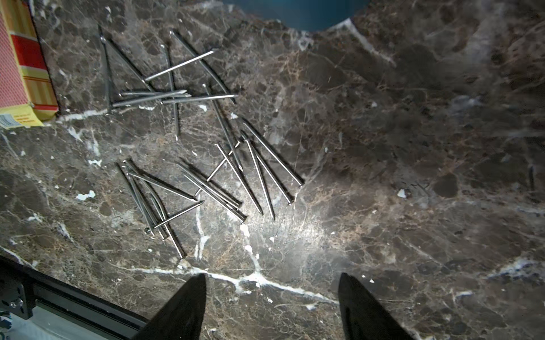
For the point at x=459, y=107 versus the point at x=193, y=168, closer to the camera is the point at x=459, y=107.
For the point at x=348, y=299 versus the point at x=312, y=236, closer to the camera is the point at x=348, y=299.
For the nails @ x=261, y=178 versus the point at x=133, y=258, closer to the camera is the nails @ x=261, y=178.
